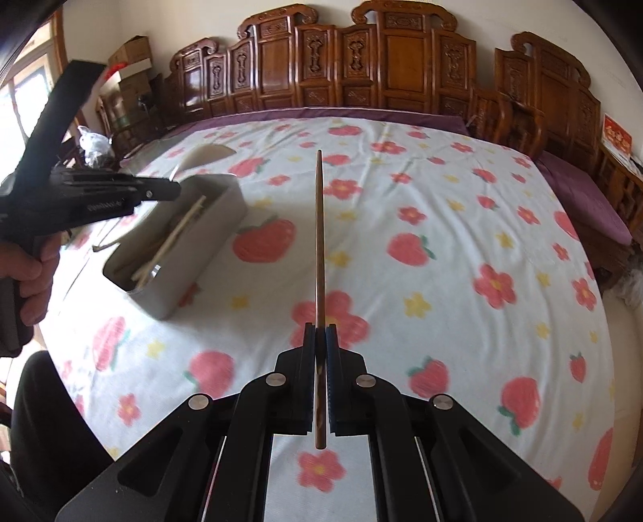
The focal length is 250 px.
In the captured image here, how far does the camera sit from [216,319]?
0.228 metres

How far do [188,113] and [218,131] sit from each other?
47.71 inches

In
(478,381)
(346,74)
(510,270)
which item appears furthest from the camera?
(346,74)

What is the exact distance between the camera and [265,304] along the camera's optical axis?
0.768 feet

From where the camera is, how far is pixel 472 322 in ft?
0.643

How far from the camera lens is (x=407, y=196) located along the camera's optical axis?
320 mm

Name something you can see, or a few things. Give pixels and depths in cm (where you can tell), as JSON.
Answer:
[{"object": "purple-cushioned bench", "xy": [583, 193]}, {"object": "thin brown chopstick", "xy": [320, 241]}, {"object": "grey box", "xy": [217, 233], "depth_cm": 28.2}]

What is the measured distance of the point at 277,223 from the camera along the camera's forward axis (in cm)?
30.9

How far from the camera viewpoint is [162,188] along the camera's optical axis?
0.172 meters

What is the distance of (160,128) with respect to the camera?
4.538ft

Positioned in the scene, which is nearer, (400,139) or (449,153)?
(449,153)

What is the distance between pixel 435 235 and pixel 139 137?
2002 mm

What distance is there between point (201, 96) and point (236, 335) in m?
1.811

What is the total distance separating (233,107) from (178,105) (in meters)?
0.593

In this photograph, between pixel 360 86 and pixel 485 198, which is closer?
pixel 485 198

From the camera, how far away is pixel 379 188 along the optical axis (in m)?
0.337

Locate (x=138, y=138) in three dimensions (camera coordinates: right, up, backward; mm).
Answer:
(-1333, 974, -1251)

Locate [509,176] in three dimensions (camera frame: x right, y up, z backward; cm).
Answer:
(37.2, 18.7, -35.5)
